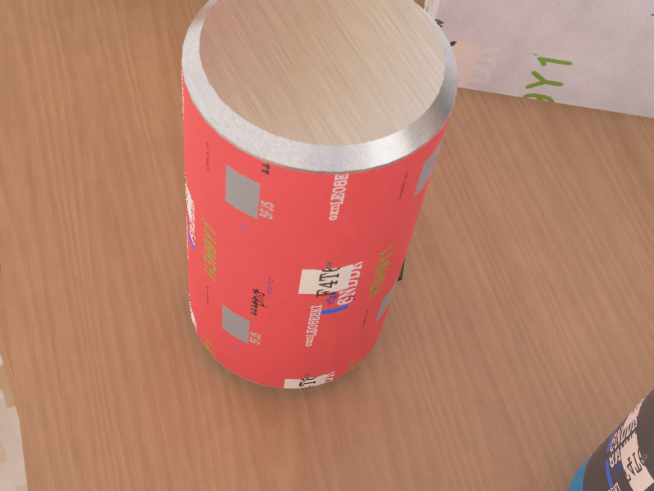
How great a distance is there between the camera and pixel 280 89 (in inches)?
8.47

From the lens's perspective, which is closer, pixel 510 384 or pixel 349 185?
pixel 349 185

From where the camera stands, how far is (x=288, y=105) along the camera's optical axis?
213mm

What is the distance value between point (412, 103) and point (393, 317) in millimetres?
124

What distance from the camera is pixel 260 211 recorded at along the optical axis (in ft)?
0.740

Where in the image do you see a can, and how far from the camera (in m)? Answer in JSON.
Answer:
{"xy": [306, 175], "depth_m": 0.210}

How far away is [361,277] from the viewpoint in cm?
25.4

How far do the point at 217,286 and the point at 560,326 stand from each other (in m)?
0.130

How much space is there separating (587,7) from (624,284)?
10.1 cm

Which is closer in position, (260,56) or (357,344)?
(260,56)

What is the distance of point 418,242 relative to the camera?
345mm

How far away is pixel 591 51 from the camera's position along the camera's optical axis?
36.4 cm

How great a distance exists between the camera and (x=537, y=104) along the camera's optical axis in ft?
1.274

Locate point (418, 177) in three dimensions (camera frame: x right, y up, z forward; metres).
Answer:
(0.022, 0.016, 0.230)

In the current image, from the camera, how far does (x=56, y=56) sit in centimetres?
37.5

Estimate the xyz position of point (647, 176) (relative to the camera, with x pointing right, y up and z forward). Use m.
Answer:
(0.126, 0.027, 0.373)

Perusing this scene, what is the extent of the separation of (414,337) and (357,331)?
1.78 inches

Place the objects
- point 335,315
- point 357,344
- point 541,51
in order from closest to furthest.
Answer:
1. point 335,315
2. point 357,344
3. point 541,51
